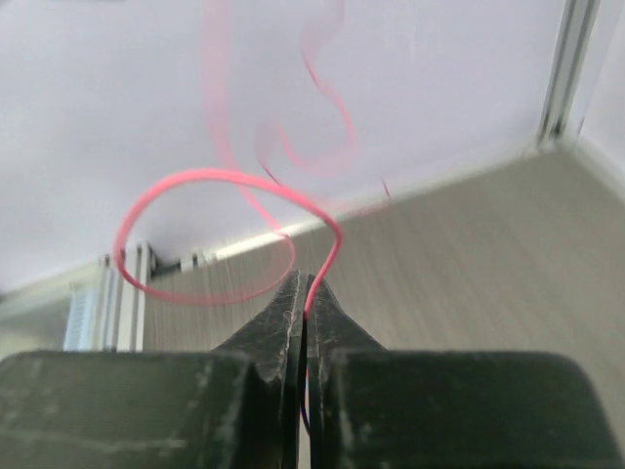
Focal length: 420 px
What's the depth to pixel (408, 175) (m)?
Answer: 0.740
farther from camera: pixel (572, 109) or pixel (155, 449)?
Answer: pixel (572, 109)
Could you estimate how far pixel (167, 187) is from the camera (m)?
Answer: 0.651
